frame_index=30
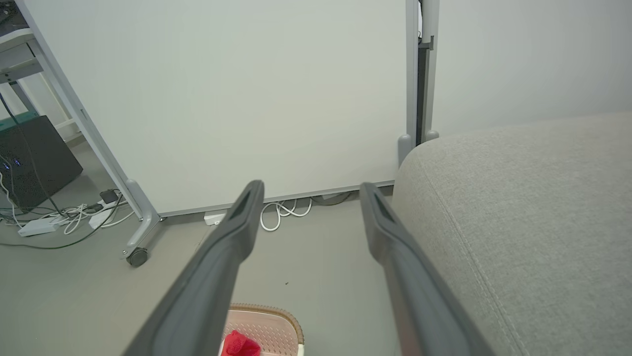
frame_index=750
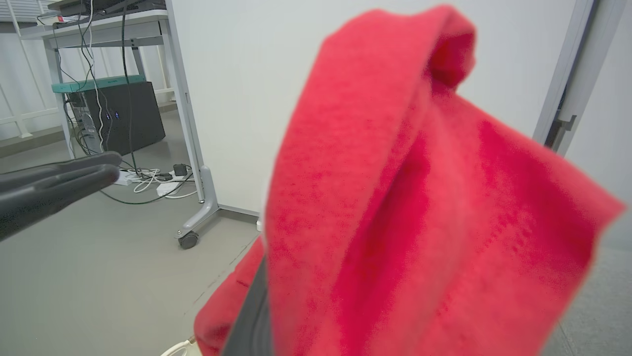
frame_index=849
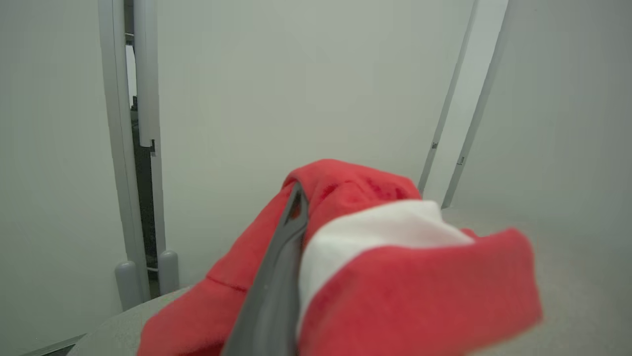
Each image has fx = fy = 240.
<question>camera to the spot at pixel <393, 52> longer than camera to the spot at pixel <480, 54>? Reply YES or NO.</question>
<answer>NO.</answer>
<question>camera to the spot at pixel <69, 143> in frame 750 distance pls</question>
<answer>Roughly 61.7 in.</answer>
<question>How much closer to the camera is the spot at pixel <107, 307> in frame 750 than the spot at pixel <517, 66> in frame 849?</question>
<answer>5.7 in.</answer>
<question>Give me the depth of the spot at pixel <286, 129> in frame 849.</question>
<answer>Roughly 22.7 in.</answer>
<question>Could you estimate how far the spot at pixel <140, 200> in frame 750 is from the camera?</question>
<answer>Roughly 45.2 in.</answer>
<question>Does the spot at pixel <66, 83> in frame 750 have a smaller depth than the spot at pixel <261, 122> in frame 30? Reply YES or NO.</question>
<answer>NO.</answer>
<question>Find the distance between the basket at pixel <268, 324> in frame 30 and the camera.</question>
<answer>Roughly 17.5 in.</answer>
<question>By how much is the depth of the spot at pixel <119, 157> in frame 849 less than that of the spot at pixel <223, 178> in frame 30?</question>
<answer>16.4 in.</answer>
